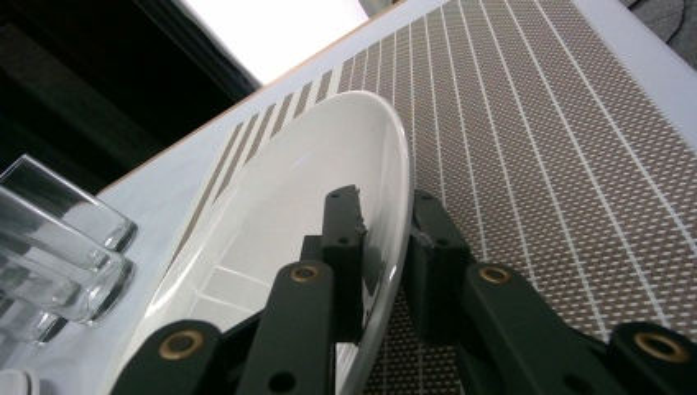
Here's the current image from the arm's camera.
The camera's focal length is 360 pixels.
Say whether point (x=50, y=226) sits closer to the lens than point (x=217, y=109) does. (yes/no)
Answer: Yes.
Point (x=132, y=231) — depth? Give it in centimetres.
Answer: Around 35.1cm.
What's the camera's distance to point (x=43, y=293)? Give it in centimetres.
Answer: Around 24.6cm.
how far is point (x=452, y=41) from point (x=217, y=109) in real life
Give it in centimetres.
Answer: Around 149.8cm.
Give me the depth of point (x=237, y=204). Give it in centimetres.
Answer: Around 22.0cm.
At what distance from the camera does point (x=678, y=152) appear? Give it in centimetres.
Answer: Around 10.8cm.
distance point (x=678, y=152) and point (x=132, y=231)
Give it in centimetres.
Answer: Around 39.9cm.
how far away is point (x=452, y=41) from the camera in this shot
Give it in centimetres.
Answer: Around 22.3cm.
